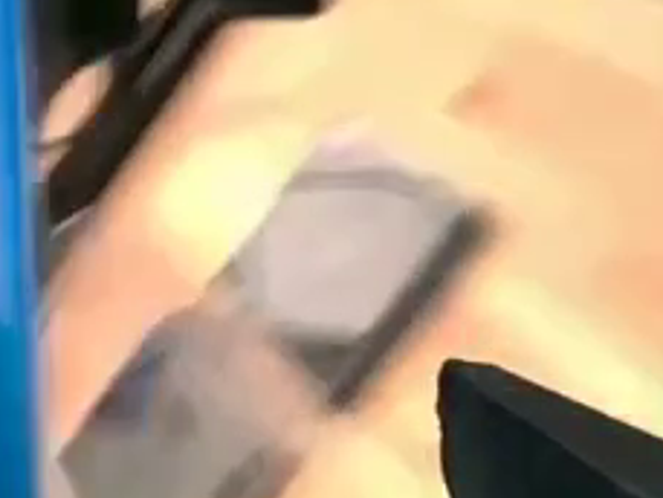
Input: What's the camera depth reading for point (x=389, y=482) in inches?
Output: About 17.3 inches.
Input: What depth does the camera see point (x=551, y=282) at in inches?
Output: Roughly 17.0 inches from the viewpoint.
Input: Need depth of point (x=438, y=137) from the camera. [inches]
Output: The depth is 20.1 inches.
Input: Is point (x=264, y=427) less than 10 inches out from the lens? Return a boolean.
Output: false
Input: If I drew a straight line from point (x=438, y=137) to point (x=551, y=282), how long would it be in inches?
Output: Best guess: 4.4 inches.
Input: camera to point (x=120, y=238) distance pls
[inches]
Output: The depth is 26.6 inches.
